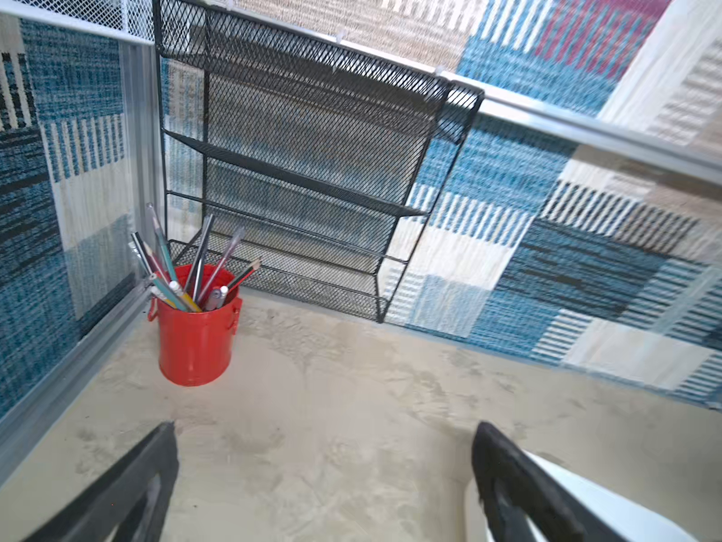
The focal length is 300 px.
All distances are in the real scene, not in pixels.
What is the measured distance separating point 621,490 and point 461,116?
51.6 cm

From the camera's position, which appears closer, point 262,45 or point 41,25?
point 41,25

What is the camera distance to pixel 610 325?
64.6 centimetres

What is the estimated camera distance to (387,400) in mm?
442

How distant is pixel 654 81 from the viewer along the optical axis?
0.45 m

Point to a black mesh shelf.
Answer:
[306, 187]

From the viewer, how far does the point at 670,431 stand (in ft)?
1.93

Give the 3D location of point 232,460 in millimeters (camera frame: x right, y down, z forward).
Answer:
(-138, 189, 313)

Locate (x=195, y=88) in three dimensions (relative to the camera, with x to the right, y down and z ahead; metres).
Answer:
(-0.245, -0.252, 0.415)

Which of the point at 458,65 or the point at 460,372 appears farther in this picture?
the point at 460,372

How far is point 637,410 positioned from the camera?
606 millimetres

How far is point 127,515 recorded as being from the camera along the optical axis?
0.07 metres

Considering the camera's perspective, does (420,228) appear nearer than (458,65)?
No

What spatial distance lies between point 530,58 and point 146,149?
56.4 centimetres

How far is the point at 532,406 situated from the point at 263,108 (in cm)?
60.7

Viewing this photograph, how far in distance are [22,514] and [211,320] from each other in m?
0.21

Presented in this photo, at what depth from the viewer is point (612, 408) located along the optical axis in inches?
23.05

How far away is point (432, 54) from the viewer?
1.378ft
